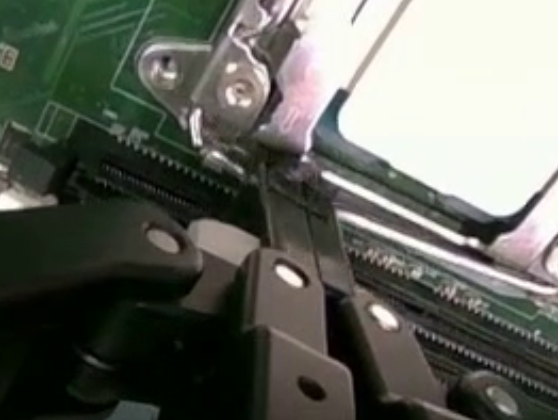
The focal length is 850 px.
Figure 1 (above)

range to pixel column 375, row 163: 152 mm.
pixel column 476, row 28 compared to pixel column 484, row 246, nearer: Pixel column 476, row 28.
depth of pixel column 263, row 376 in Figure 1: 89 mm.
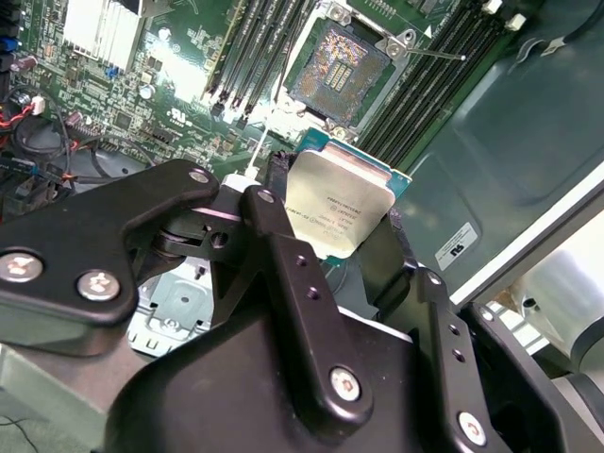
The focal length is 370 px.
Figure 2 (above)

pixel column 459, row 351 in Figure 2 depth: 88 mm.
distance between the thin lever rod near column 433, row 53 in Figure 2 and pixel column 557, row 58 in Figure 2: 69 mm.
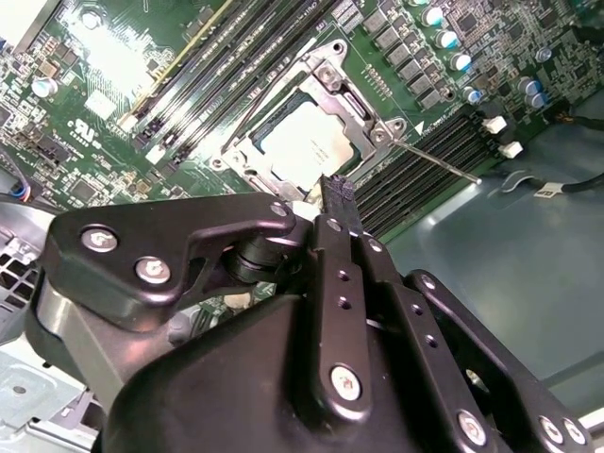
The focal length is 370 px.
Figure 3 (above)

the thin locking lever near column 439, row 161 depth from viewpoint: 220 mm.
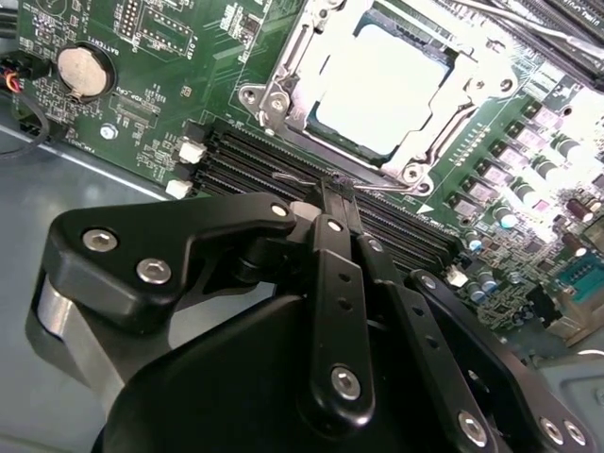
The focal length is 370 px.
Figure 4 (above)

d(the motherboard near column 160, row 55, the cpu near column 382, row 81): 93 mm.
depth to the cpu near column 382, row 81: 151 mm.
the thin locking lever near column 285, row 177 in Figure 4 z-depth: 183 mm.
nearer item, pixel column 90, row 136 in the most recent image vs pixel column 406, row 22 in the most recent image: Pixel column 406, row 22 in the most recent image.
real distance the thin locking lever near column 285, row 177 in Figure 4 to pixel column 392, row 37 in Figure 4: 77 mm.
